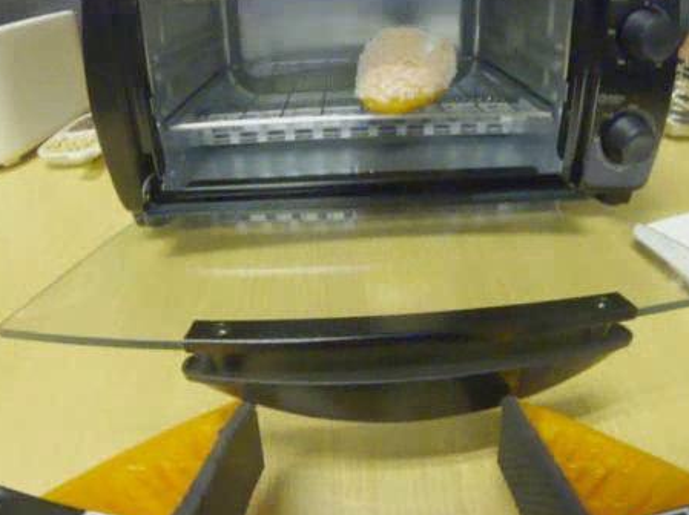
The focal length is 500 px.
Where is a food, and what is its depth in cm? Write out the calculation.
Location: (405, 69)
Edge pixels: (356, 70), (456, 70)
Apparent size = 456 − 356 = 100 px
Physical size ≈ 5.8 cm
Distance = focal length × physical size / apparent size = 500 × 5.8 / 100 = 29.0 cm
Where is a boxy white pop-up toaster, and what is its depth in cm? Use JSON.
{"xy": [3, 88], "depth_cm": 37.6}
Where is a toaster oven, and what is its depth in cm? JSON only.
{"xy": [241, 19], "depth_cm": 39.5}
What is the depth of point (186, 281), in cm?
26.4
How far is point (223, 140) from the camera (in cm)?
27.9
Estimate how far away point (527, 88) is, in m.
0.35
